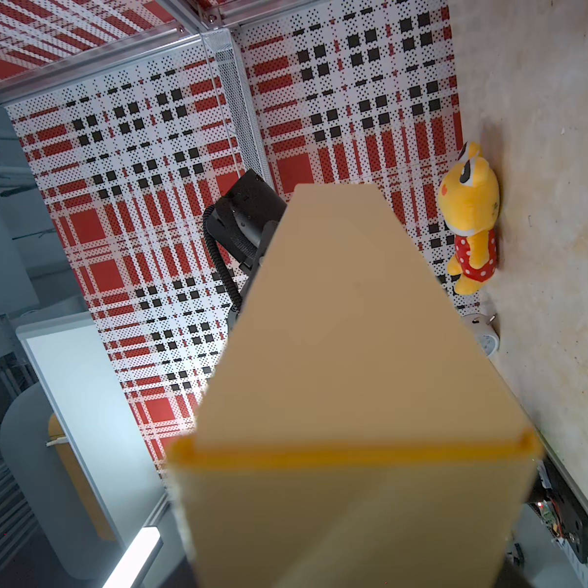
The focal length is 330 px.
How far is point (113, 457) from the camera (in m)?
0.991
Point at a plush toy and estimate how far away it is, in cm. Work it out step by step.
Position in the image: (467, 201)
Endpoints: (444, 218), (497, 218)
Span in the image = 497 - 444 = 53 px
Actual span ~ 7.3 cm
Distance = focal length * actual span / span in the image = 330 * 7.3 / 53 = 45.5 cm
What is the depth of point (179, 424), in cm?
90.6
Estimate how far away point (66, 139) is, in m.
0.731
